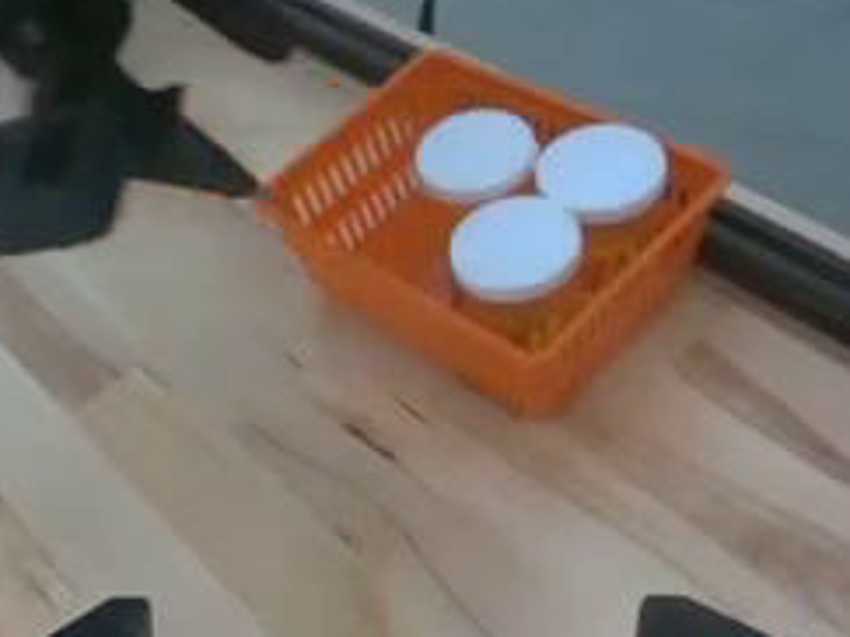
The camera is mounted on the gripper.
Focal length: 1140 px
Assess: is the white cap near 512,250 narrow enough for a finger spread of 5.5 cm?
Options: No | Yes
Yes
For the white cap near 512,250 to end up at the orange basket near 348,208, does it shift right or left?
Options: left | right
left
